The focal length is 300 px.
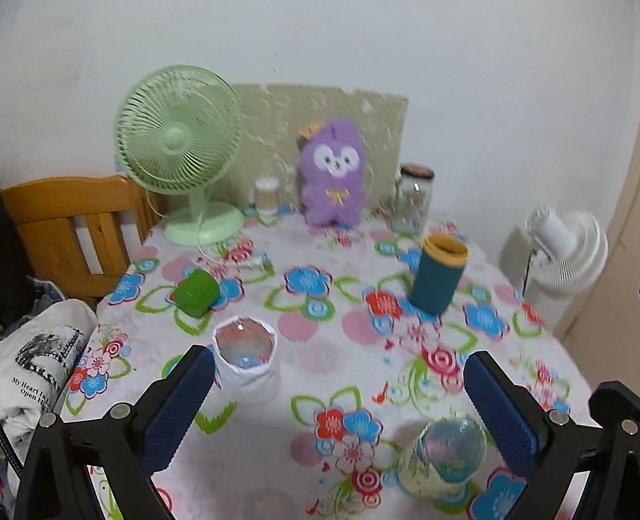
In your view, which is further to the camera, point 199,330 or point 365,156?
point 365,156

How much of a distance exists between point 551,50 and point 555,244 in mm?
603

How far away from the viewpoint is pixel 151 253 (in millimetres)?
514

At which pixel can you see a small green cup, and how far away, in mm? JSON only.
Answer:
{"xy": [195, 294], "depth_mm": 376}

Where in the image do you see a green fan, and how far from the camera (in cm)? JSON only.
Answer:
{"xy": [178, 142], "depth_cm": 39.7}

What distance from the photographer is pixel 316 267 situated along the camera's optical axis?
0.515 meters

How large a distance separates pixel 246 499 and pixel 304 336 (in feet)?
0.721

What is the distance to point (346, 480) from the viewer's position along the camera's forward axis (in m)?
0.225

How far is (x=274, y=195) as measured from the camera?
65.4 centimetres

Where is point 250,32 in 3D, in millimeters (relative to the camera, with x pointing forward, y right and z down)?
(484, -155, -476)

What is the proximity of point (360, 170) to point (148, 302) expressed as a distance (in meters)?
0.484

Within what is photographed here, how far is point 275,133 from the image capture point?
2.045 feet

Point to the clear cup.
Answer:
(444, 456)

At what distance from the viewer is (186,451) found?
9.17 inches

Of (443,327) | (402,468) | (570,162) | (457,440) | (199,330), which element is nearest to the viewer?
(457,440)

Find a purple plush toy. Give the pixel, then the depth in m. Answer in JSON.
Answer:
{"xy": [332, 176], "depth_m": 0.593}

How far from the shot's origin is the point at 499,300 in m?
0.463

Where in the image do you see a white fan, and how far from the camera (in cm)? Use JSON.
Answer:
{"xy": [564, 249], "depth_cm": 65.4}

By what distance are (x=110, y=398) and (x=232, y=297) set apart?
23.4 cm

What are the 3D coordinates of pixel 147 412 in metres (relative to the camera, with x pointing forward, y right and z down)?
(0.066, -0.049, 0.042)

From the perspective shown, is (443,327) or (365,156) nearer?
(443,327)

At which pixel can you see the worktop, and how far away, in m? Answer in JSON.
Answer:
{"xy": [315, 351], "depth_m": 0.361}

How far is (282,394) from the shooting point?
0.307m
